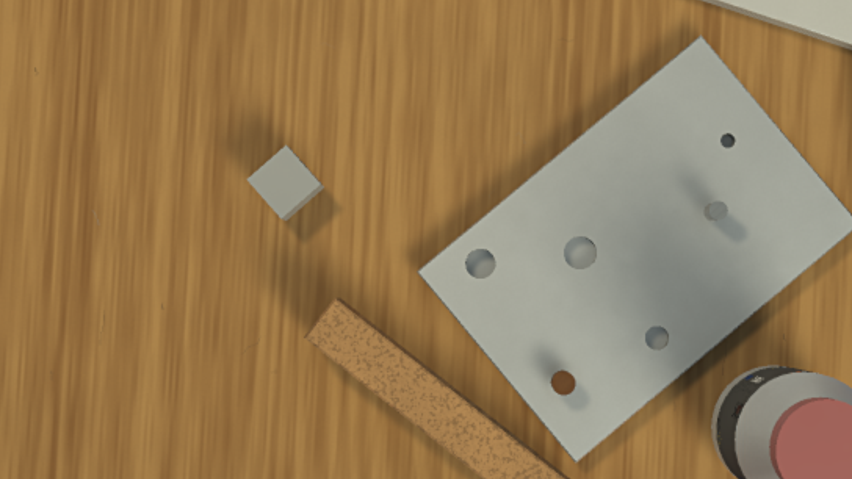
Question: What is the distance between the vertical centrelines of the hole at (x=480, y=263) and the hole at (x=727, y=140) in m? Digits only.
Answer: 0.094

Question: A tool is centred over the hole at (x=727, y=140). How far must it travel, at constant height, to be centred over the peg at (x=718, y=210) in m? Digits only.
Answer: 0.025

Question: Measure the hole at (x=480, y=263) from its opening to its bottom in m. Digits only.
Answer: 0.007

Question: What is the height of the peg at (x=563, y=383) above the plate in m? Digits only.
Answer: 0.011

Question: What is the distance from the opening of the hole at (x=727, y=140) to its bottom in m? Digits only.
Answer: 0.007

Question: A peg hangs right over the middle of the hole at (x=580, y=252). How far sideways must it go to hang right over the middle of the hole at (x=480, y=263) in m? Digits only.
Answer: 0.034

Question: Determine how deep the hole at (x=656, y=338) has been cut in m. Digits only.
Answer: 0.006

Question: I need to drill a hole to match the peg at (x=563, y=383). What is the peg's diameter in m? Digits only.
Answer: 0.008

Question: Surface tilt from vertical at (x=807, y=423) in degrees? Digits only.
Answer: 90

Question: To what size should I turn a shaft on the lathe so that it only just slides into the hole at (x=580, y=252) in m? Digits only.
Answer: 0.011

